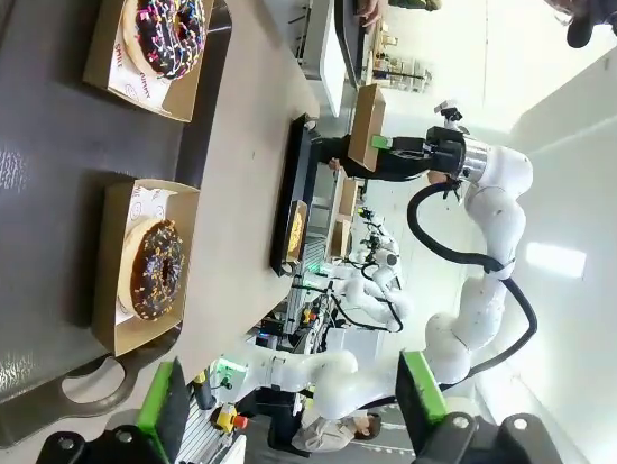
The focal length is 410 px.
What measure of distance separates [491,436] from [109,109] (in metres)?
0.329

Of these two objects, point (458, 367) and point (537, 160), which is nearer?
point (458, 367)

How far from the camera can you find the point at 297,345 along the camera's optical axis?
2.876 meters

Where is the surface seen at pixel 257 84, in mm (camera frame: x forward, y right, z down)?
(660, -86, -251)

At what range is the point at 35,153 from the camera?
0.729 ft

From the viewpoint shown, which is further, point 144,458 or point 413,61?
point 413,61

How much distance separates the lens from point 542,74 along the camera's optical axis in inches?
158.29

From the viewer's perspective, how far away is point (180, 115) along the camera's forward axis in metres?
0.357

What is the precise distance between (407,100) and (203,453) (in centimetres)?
435.3

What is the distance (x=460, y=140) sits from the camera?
75.2 centimetres

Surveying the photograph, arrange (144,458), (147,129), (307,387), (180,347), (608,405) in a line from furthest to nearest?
(608,405)
(307,387)
(180,347)
(147,129)
(144,458)

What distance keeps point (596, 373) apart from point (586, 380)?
110mm

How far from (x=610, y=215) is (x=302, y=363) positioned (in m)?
2.305

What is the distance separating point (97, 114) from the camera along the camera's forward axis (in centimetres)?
27.7

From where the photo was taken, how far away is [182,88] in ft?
1.156

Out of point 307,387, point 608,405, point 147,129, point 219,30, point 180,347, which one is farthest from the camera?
point 608,405

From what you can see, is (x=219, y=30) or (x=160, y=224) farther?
(x=219, y=30)

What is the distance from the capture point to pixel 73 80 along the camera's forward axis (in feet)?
0.792

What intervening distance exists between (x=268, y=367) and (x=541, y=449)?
1.088 m

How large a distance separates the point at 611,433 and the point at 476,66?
4.151m

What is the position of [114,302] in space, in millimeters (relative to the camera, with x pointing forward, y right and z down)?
(291, -151, 55)

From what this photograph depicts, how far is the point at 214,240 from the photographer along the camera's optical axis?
0.594m

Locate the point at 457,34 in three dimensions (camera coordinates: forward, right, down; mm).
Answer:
(4438, 1859, -2456)
